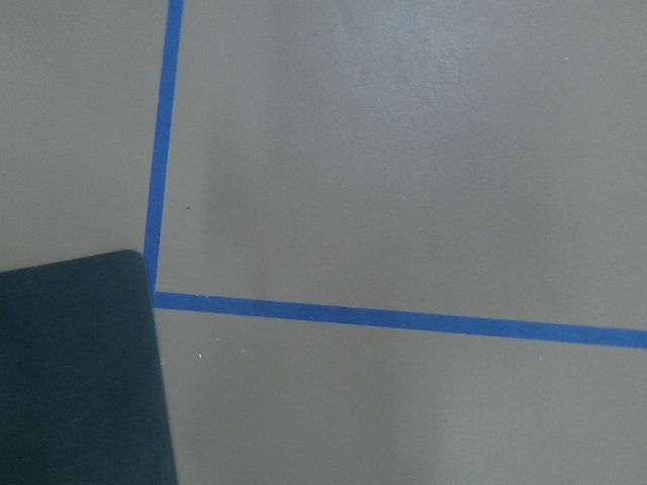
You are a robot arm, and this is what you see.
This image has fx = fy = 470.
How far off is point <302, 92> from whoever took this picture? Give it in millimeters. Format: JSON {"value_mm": 284}
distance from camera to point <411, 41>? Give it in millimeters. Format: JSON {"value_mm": 280}
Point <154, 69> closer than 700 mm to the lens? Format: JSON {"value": true}
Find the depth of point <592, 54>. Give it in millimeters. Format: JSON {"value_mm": 272}
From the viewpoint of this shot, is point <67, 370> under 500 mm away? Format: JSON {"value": true}
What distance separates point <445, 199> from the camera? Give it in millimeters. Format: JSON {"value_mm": 274}
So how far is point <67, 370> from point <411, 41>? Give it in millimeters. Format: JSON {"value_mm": 289}
